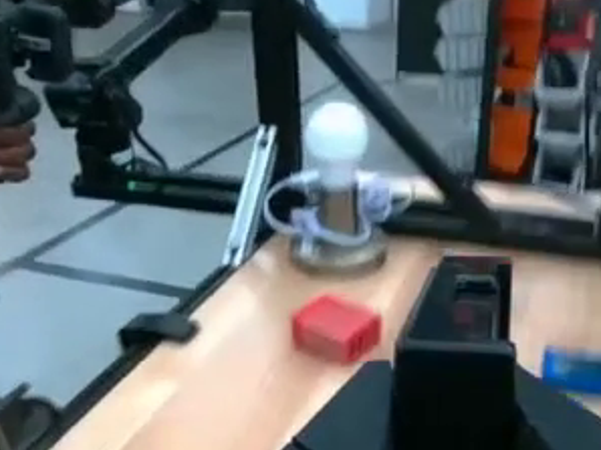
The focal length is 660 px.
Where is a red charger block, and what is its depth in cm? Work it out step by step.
Position in the image: (335, 323)
Endpoints: (295, 315), (375, 344)
Apparent size = √((375 - 295)² + (344 - 315)²) = 85 px
Real size ≈ 6.5 cm
Distance = focal length × real size / apparent size = 660 × 6.5 / 85 = 50.5 cm
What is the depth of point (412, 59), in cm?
435.6
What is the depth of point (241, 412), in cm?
44.3
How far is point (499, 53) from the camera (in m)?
2.50
